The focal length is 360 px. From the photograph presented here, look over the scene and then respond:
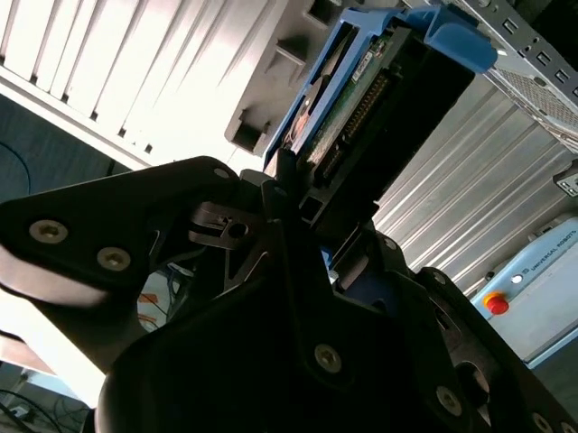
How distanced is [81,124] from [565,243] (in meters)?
0.696

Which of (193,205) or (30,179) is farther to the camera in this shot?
(30,179)

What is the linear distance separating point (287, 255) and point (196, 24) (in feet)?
1.348

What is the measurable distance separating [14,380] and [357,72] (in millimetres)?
2576

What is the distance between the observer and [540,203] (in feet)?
1.705

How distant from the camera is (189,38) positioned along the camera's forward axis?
419 millimetres

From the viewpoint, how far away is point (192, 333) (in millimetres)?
66

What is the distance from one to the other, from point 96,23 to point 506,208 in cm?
59.9

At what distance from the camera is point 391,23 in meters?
0.129

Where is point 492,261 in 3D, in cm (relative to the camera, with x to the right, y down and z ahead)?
(33.1, 7.5, 57.4)

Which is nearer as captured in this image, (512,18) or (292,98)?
(512,18)

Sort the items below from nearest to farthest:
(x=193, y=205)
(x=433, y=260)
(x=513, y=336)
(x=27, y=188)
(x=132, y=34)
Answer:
(x=193, y=205) < (x=132, y=34) < (x=433, y=260) < (x=513, y=336) < (x=27, y=188)

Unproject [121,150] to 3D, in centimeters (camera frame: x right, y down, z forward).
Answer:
(-23.3, -9.0, 49.6)

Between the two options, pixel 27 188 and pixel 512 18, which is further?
pixel 27 188

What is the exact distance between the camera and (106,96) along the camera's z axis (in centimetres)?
45.6

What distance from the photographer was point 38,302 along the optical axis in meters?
0.069

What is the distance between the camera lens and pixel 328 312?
78mm

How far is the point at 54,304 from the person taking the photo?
70 mm

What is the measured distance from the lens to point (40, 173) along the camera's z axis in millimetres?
1387

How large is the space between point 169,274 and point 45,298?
1.468 m

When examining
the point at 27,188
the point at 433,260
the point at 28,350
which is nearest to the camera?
the point at 28,350

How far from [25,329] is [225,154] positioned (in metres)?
0.435

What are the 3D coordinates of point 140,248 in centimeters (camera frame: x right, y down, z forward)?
(-3.2, 0.7, 7.8)
